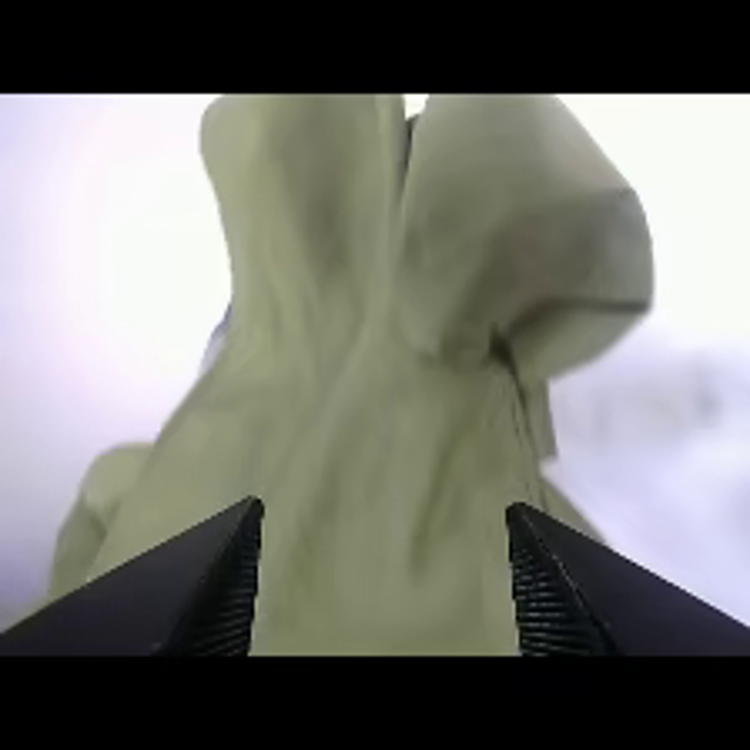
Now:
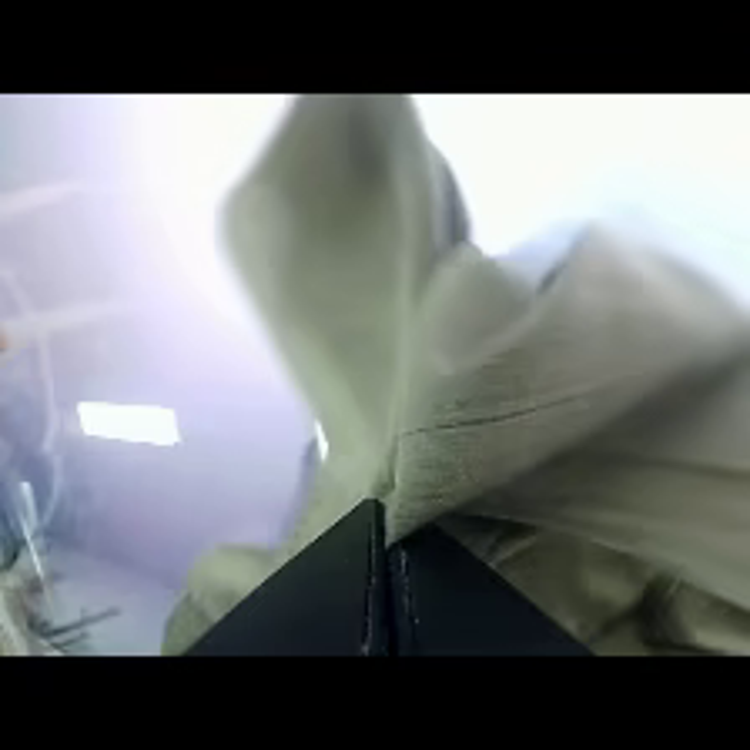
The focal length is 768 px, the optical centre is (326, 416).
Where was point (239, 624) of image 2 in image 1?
on the gripper
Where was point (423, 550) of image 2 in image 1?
on the gripper
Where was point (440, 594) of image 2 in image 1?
on the gripper
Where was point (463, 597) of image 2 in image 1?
on the gripper
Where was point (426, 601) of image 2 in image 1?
on the gripper
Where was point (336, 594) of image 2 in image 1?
on the gripper
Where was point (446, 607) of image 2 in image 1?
on the gripper
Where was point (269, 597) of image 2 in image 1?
on the gripper
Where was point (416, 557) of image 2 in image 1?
on the gripper
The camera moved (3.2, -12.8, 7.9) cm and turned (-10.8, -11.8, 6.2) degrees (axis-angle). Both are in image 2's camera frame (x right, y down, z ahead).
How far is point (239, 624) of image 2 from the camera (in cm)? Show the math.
In image 1: it moves with the camera, so can't triangulate
Depth by eye ≈ 10.9 cm
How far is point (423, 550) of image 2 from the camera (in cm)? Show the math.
In image 1: it moves with the camera, so can't triangulate
Depth by eye ≈ 13.8 cm
